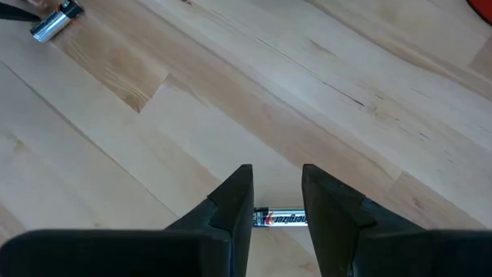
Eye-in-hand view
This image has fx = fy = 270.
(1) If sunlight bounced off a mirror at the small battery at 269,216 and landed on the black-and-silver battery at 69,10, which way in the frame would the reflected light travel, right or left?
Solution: Left
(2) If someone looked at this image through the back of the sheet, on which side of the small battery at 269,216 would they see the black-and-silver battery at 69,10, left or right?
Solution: Right
